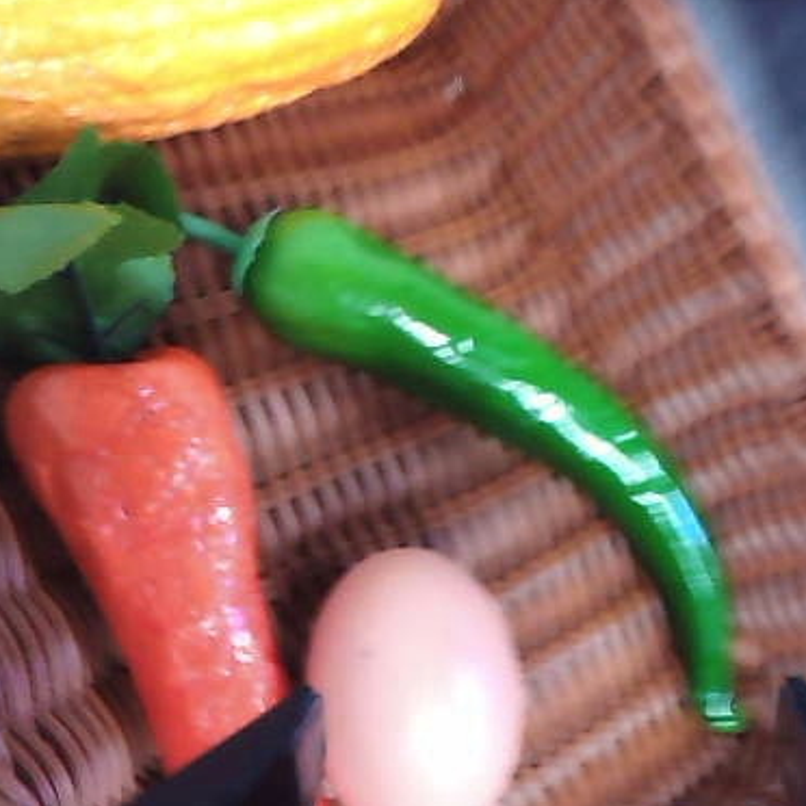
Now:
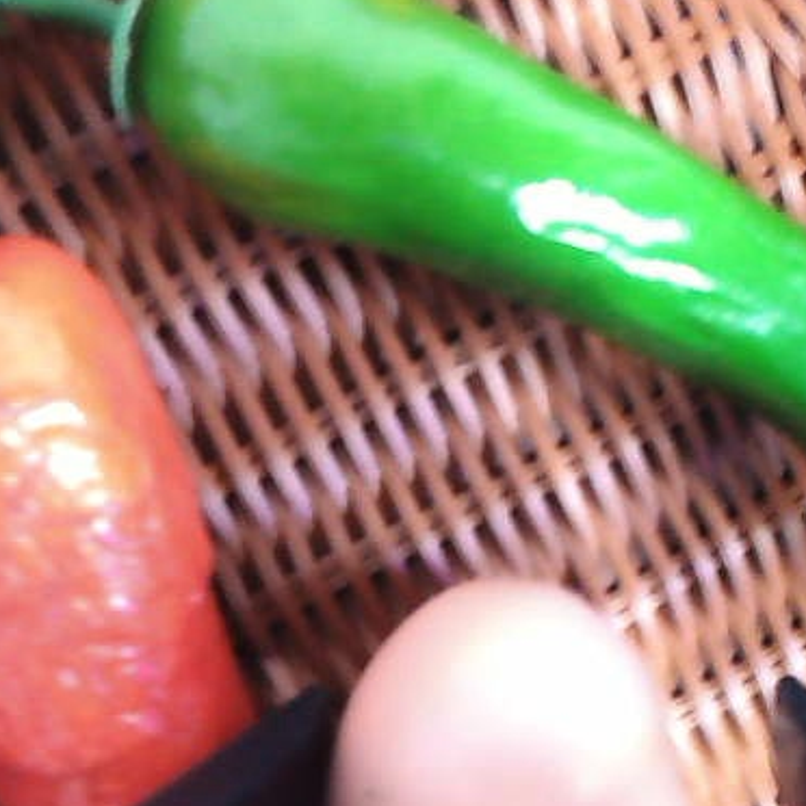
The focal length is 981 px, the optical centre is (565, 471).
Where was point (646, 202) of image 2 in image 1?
[508, 349]
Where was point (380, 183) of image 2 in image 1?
[373, 332]
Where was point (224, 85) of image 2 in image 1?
[297, 280]
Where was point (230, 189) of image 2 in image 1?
[290, 332]
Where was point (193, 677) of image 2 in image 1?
[252, 589]
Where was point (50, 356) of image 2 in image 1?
[203, 401]
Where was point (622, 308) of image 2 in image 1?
[494, 404]
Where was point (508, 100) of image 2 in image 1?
[440, 297]
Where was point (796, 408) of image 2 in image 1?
[586, 465]
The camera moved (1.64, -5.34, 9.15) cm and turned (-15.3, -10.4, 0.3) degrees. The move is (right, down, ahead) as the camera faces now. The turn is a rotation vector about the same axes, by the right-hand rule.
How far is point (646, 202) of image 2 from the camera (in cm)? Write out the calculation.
In image 1: (508, 349)
Lens distortion: small
Without the rotation = (508, 349) rotated by (15.3, 10.4, -0.3) degrees = (689, 64)
Disparity in y = 64 - 202 = -138 px
Pixels from centre = 64 - 471 = -407 px
Depth = (focal length * move down - pixels from centre * move ahead) / disparity = (981 * (-5.34) - (-407) * 9.15) / (-138) = (-5238.54 - (-3724.05)) / (-138) = -1514.49 / (-138) = 11.0 cm
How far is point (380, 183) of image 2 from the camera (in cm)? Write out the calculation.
In image 1: (373, 332)
Lens distortion: small
Without the rotation = (373, 332) rotated by (15.3, 10.4, -0.3) degrees = (545, 53)
Disparity in x = 545 - 380 = 165 px
Pixels from centre = 545 - 565 = -20 px
Depth = (focal length * move right - pixels from centre * move ahead) / disparity = (981 * 1.64 - (-20) * 9.15) / 165 = (1608.84 - (-183)) / 165 = 1791.84 / 165 = 10.9 cm
